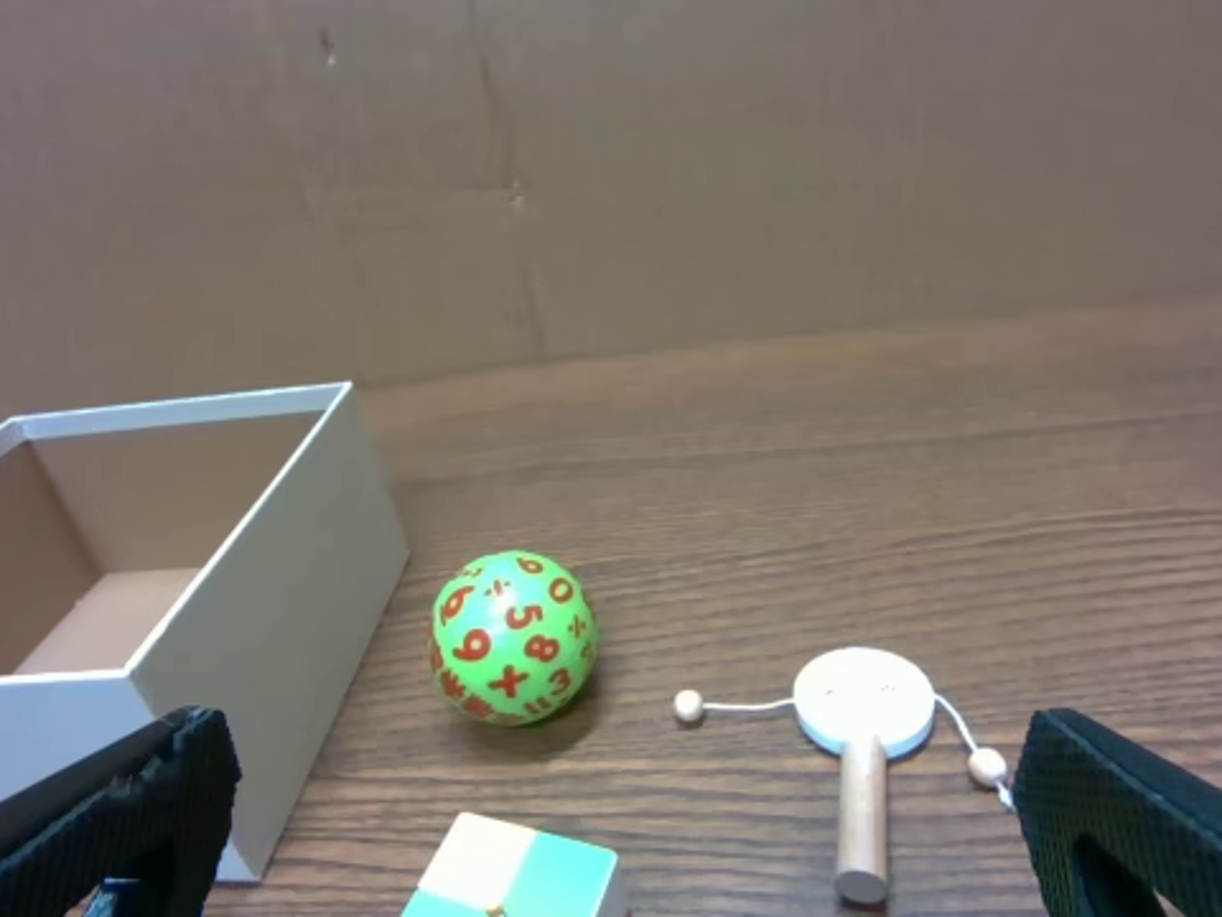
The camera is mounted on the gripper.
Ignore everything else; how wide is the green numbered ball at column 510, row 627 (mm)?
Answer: 63 millimetres, roughly.
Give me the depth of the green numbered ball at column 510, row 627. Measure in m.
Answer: 0.30 metres or so.
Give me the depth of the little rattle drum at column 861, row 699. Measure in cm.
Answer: 30 centimetres, roughly.
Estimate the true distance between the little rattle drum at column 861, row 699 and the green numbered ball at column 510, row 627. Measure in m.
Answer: roughly 0.13 metres
